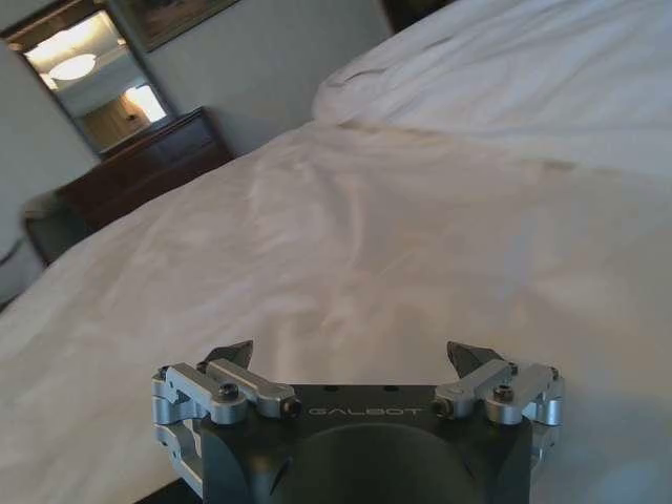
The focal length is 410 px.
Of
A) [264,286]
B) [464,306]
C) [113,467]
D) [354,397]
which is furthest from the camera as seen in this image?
[264,286]

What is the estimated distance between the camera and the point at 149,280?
1.942 ft

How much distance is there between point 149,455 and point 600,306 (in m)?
0.281

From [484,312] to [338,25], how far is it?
135.53 inches

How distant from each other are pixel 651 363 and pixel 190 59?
3450 millimetres

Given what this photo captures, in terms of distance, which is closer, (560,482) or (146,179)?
(560,482)

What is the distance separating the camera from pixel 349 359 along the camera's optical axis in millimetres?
254

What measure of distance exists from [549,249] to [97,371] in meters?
0.432

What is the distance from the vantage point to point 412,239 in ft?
1.115

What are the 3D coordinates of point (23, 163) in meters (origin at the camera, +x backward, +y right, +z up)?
(-3.042, -2.289, 0.687)

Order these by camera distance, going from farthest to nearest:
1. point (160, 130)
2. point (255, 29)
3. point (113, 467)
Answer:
1. point (255, 29)
2. point (160, 130)
3. point (113, 467)

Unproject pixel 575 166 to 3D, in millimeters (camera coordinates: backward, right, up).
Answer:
(-311, 186, 68)

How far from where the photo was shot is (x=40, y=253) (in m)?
2.592

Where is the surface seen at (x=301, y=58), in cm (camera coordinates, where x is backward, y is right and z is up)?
(-318.8, -22.6, 153.3)

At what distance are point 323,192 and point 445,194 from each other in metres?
0.178

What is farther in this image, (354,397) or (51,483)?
(51,483)

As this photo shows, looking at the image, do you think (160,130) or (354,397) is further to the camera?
(160,130)

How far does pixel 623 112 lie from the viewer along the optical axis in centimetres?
26.1

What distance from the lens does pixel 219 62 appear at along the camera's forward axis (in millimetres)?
3086

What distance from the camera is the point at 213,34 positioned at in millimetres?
3015

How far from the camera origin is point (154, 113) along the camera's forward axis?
3085 millimetres

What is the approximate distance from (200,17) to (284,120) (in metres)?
0.925

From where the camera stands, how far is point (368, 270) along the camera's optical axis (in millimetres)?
330
